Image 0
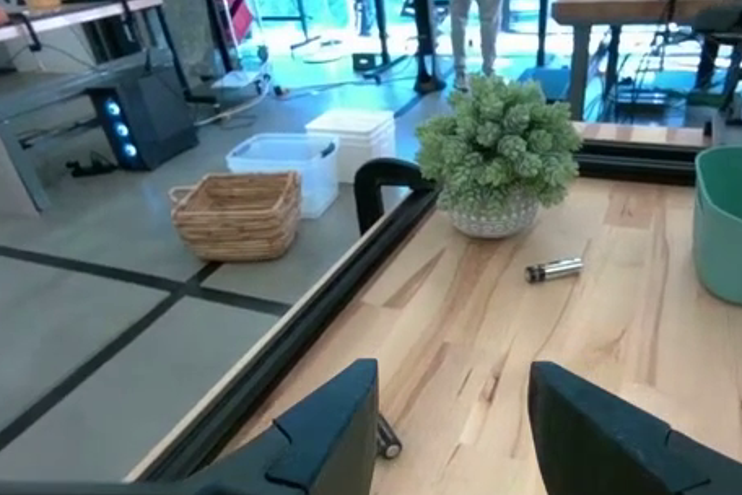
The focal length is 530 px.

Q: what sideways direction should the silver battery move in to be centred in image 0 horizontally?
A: Left
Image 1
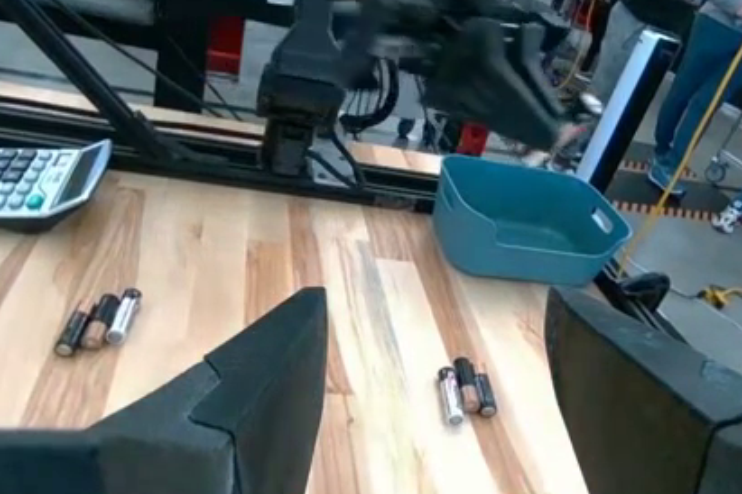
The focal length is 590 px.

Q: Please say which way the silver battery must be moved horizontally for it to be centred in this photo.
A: Right
